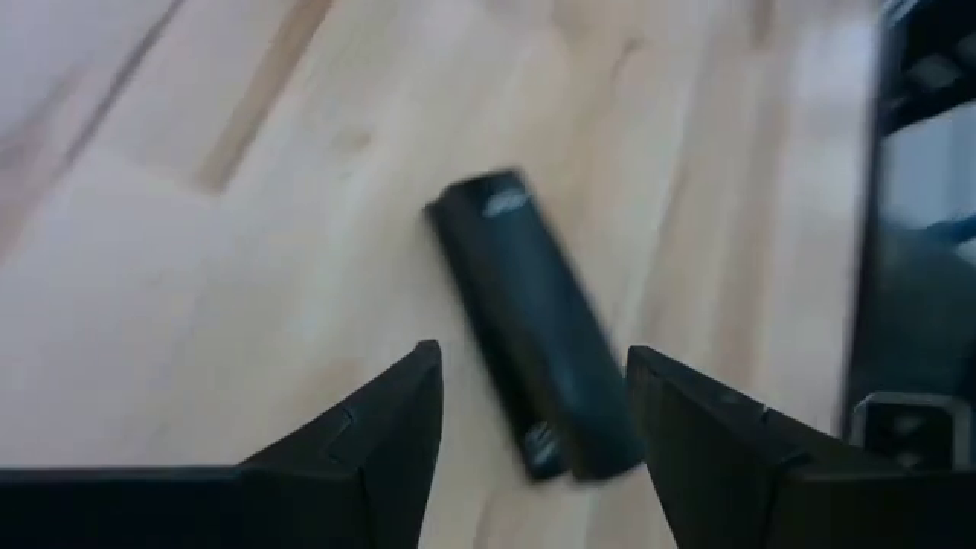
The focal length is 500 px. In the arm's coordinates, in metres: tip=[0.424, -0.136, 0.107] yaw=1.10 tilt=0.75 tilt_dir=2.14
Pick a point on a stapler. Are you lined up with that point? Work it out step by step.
Stapler: at (525, 330)
Spot straight below the gripper: (422, 387)
Error right in the image ≈ 0.019 m
Error up in the image ≈ 0.016 m
Image right, in the arm's axes = (cos(yaw), sin(yaw)) = (cos(1.10), sin(1.10)) = (0.454, 0.891)
Image up, in the arm's axes = (-sin(yaw), cos(yaw)) = (-0.891, 0.454)
Move = error right × image right + error up × image up = 0.019 × (0.454, 0.891) + 0.016 × (-0.891, 0.454) = (-0.006, 0.024) m
Target = tip + move = (0.424, -0.136) + (-0.006, 0.024) = (0.418, -0.112) m
Distance to move = √((-0.006)² + 0.024²) = 0.025 m
Lined up (within 0.02 m)? 0.025 ≥ 0.02, so no
